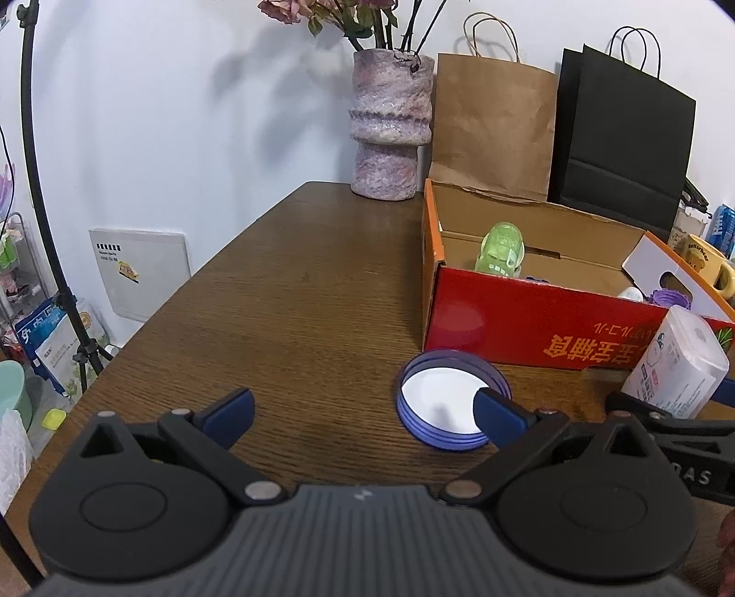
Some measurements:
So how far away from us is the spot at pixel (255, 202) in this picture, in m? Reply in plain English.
From where the picture was taken, the spot at pixel (255, 202) is about 0.683 m away.

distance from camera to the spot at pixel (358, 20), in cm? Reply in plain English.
The spot at pixel (358, 20) appears at a camera distance of 36.9 cm.

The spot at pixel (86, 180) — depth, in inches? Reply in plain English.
Measured from the camera, the spot at pixel (86, 180) is 28.0 in away.

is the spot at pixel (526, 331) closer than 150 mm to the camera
No

